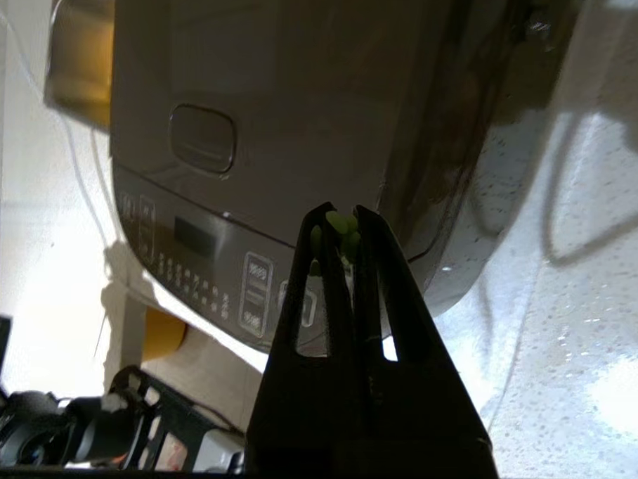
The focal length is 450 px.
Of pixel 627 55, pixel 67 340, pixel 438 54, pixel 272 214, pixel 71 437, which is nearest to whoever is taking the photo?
pixel 438 54

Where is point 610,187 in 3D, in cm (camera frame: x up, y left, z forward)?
(3.4, -19.0, 30.3)

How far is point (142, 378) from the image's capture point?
2.069 ft

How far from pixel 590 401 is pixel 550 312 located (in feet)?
0.21

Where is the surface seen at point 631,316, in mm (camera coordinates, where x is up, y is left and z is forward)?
(-50, -203, 303)

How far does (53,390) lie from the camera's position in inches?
35.01

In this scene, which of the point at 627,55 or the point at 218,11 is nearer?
the point at 218,11

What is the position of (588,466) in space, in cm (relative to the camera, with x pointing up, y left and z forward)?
(-15.8, -18.7, 32.3)

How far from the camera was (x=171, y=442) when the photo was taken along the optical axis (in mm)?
583

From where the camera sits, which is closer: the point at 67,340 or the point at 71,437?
the point at 71,437

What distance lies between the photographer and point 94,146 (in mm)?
711

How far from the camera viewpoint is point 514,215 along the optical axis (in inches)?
13.21

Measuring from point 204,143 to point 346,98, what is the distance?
0.09 metres

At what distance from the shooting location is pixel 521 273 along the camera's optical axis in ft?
1.11

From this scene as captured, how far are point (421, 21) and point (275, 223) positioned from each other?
0.344ft

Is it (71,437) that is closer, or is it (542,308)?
(542,308)

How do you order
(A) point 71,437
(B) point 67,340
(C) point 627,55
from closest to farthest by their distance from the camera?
(C) point 627,55
(A) point 71,437
(B) point 67,340

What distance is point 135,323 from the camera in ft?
2.31

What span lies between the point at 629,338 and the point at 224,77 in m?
0.30

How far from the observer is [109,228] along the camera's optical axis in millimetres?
692

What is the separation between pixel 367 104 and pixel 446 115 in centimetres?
3.3

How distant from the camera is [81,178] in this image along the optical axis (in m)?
0.75

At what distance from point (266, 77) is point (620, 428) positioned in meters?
0.32
